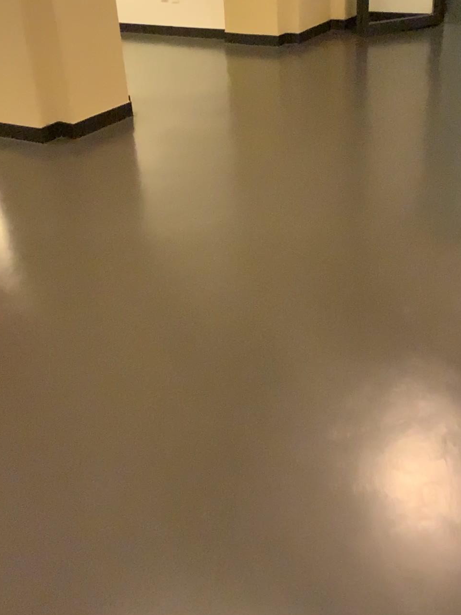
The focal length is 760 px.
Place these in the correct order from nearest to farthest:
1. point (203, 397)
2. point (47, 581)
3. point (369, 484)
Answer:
point (47, 581) < point (369, 484) < point (203, 397)

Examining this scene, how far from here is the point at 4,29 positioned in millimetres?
4363

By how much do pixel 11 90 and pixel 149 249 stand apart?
194cm

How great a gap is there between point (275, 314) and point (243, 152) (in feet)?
5.76

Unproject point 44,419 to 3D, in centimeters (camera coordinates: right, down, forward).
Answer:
(-55, 33, 228)

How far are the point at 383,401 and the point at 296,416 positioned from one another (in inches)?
10.4

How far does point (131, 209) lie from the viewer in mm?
3619

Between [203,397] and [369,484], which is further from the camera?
[203,397]

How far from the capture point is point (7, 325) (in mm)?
2776

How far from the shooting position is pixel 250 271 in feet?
9.89

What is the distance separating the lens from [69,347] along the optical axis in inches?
103

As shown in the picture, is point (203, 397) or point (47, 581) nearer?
point (47, 581)

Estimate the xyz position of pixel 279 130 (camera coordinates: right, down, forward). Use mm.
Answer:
(292, -1065, 4526)

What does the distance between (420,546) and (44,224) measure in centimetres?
238

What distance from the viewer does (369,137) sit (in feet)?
14.2

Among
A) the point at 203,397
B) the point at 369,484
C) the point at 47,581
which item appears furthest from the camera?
the point at 203,397

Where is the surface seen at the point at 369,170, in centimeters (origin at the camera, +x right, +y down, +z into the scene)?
(72, -71, 388)

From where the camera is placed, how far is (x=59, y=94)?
4.50 m

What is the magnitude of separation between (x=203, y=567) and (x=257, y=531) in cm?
16

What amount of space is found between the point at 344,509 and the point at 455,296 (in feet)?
3.73

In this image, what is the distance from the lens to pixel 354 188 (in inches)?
145

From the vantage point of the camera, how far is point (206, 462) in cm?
207
